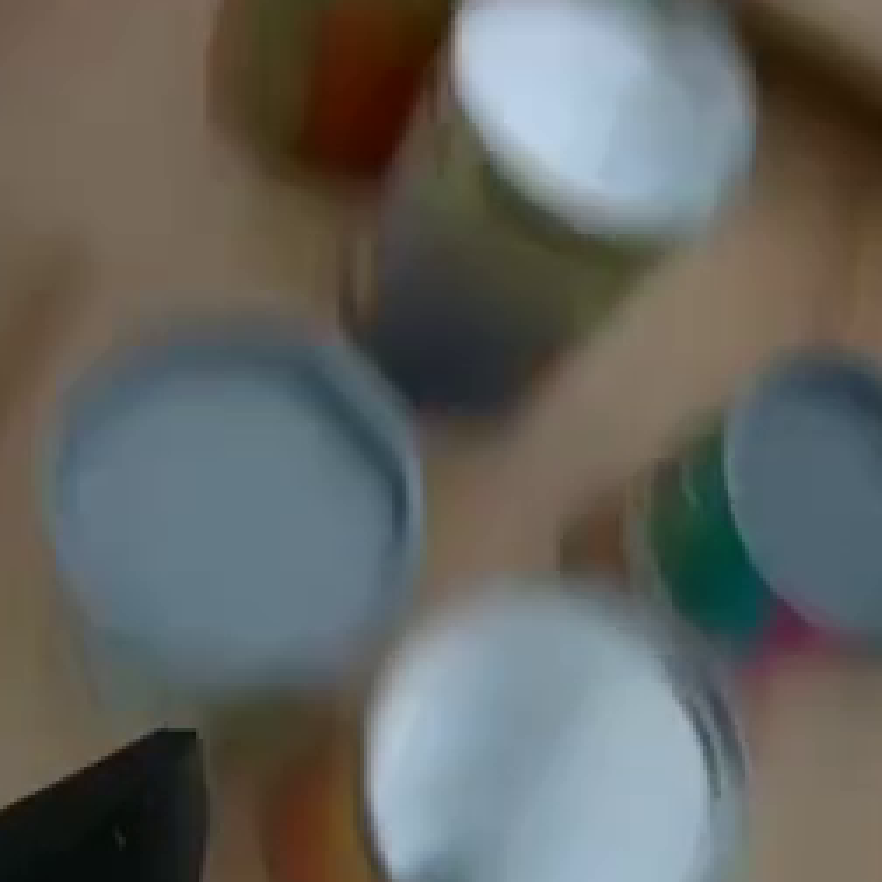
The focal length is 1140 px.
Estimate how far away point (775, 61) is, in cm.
38.3
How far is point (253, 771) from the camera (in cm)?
26.0
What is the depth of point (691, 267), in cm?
34.8
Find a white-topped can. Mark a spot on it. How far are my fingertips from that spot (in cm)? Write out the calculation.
Where the fingertips would meet: pixel (616, 793), depth ~ 11.0 cm
White-topped can: pixel (579, 152), depth ~ 22.0 cm
Forward = object depth - fingertip depth = 22.0 - 11.0 = 11.0 cm
Right of the fingertips ~ 0.3 cm
Down from the fingertips ~ -10.5 cm
Total distance = sqrt(forward**2 + right**2 + down**2) = sqrt(11.0**2 + 0.3**2 + (-10.5)**2) = 15.2 cm
